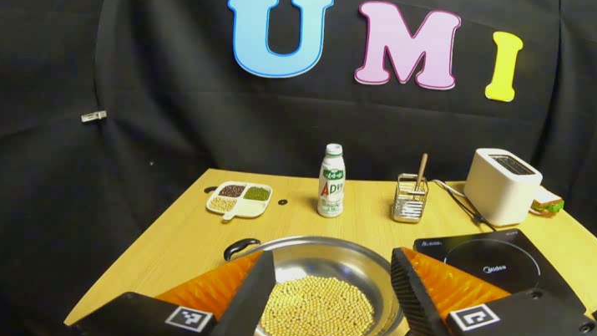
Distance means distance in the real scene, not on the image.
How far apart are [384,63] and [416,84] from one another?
13.6 centimetres

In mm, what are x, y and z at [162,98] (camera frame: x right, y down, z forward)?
(-475, -249, 805)

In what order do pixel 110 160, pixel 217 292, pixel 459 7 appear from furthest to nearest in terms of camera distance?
pixel 110 160, pixel 459 7, pixel 217 292

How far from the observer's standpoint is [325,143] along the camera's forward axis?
88.5 cm

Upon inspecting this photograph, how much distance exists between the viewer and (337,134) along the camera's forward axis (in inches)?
34.22

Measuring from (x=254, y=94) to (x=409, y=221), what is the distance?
24.37 inches

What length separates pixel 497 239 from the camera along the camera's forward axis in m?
0.432

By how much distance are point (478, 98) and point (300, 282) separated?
0.882m

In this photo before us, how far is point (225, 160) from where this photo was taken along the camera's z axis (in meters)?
0.894

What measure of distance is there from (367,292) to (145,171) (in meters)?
0.875

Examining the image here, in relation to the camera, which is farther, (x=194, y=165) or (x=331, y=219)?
(x=194, y=165)

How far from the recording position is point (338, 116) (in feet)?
2.767

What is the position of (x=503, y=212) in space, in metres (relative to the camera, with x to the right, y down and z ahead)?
(0.488, 0.148, 0.507)

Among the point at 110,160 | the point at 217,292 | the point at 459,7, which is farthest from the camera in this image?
the point at 110,160

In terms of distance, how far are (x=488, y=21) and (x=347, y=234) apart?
0.933 metres

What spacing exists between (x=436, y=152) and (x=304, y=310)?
75.7cm

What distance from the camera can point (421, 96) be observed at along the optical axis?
79.3 cm

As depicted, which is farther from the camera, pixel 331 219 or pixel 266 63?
pixel 266 63

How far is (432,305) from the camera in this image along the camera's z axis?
8.8cm

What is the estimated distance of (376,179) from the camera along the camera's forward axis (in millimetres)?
922

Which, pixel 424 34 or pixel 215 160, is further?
pixel 215 160

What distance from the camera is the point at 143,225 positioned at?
3.213ft

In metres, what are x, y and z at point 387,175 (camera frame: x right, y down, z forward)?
(0.314, 0.038, 0.912)
